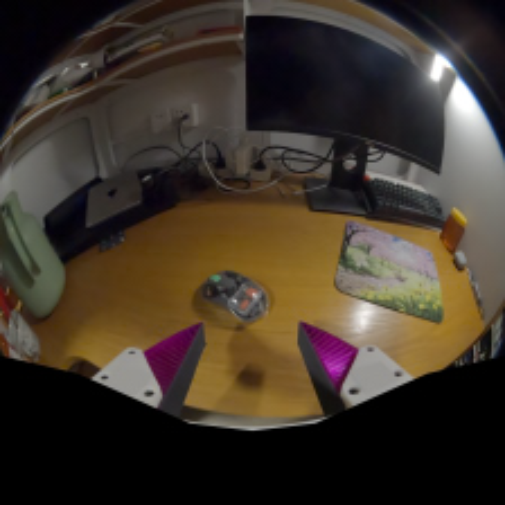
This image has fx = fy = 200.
<question>Between the dark monitor and the mouse, which would max() with key set to pixel x return, the dark monitor or the mouse?</question>
<answer>the dark monitor</answer>
<question>Suppose a gust pushed the dark monitor rightward in the camera's view. Would that bring it nearer to the mouse side to side?</question>
<answer>no</answer>
<question>Printing this photo line by line beginning at the top, would the dark monitor start printing earlier than the mouse?</question>
<answer>yes</answer>
